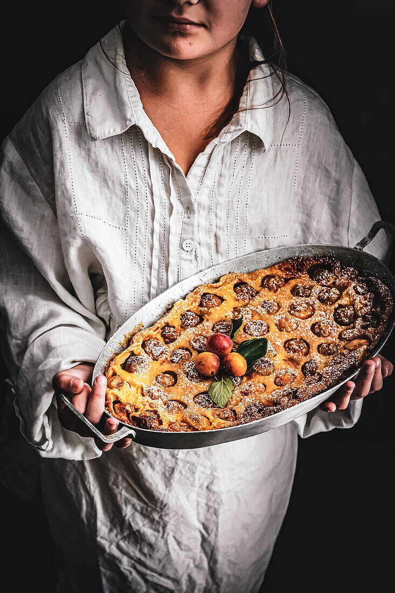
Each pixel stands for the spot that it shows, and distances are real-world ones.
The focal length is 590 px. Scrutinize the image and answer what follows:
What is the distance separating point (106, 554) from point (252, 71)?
0.84 meters

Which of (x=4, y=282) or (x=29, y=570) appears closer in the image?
(x=4, y=282)

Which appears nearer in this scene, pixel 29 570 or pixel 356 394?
pixel 356 394

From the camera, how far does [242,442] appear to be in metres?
0.99

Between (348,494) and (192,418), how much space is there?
1.82 feet

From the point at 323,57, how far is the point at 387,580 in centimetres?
96

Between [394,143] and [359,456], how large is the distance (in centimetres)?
59

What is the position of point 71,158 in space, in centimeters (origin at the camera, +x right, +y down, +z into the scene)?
(-19, -21, 89)

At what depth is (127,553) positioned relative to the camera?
3.33 feet

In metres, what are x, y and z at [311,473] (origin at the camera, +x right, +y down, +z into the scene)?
(0.23, 0.36, 1.19)

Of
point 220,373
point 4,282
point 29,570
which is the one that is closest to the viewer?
point 220,373

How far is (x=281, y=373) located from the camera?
81 centimetres

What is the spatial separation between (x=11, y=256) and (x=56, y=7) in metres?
0.40

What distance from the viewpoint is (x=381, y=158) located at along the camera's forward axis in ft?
3.26

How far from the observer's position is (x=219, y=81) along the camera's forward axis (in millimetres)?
911

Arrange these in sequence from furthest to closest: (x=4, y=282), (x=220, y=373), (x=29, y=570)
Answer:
(x=29, y=570) > (x=4, y=282) > (x=220, y=373)

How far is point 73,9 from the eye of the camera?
91cm

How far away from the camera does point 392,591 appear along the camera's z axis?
3.70ft

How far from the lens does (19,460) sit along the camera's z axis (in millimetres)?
1168

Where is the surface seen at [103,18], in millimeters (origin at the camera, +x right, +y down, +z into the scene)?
(-146, -434, 919)

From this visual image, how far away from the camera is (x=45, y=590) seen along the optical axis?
4.19 feet

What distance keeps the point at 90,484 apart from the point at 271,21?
2.65ft

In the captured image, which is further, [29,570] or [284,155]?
[29,570]
